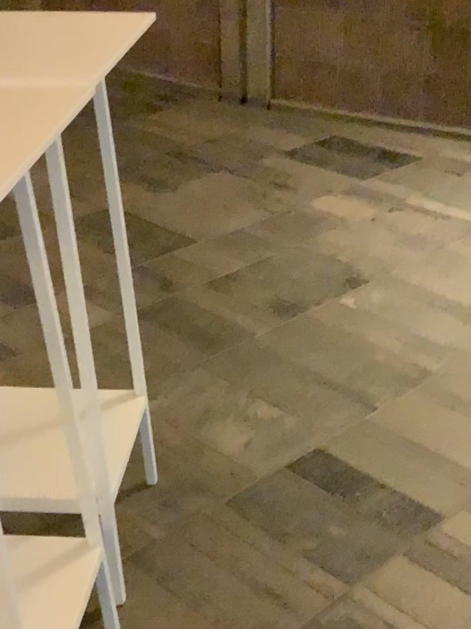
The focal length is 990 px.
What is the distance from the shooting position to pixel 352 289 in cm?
367

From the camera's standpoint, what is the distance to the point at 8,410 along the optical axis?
2416mm

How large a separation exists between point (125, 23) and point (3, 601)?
119cm

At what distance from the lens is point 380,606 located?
7.19 ft

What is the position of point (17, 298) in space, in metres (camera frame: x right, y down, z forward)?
(-0.79, -0.05, 3.60)

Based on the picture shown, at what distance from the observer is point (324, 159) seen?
5.03 metres

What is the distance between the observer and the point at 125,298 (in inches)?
93.4

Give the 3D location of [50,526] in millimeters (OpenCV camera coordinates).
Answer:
(-387, 445, 2052)

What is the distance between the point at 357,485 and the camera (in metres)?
2.59

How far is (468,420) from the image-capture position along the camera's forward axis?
9.39ft

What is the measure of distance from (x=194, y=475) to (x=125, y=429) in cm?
38

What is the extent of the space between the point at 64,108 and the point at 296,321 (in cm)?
200

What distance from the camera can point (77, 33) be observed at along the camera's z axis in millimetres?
2033

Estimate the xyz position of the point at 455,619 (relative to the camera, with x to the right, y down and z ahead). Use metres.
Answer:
(0.49, 0.68, 2.15)

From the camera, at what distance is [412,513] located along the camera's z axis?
249 cm
